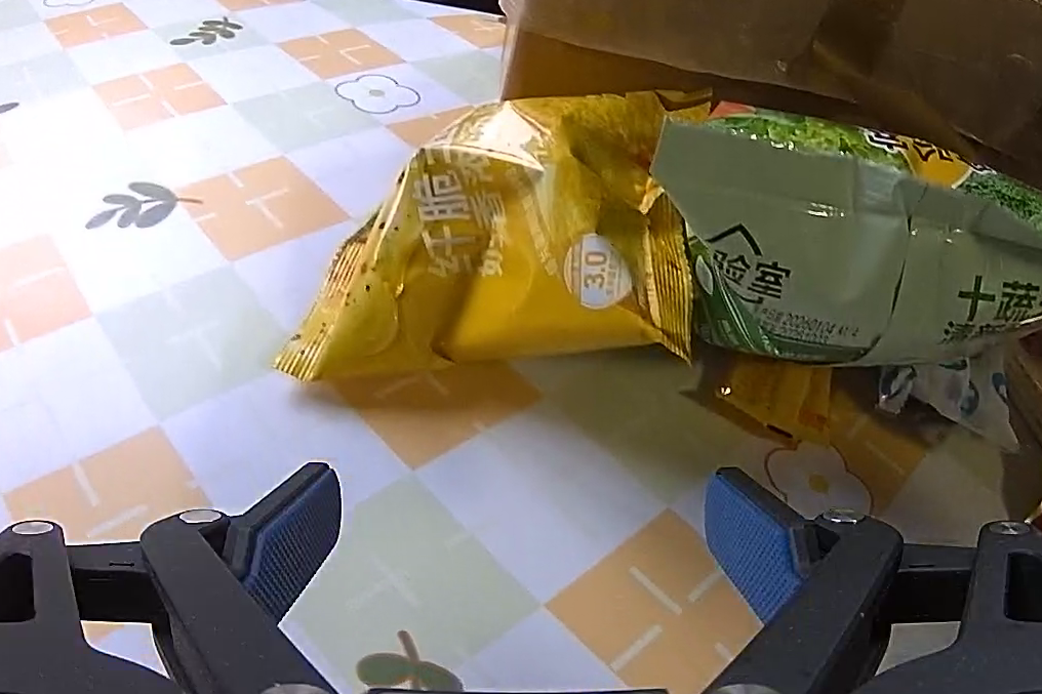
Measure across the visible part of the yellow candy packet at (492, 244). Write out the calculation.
True size ≈ 8.3 cm
Opposite edges: (485, 106), (499, 359)
Size in the image = √((499 - 485)² + (359 - 106)²) = 253 px
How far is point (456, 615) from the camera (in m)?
0.203
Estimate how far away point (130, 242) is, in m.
0.281
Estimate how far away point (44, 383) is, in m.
0.225
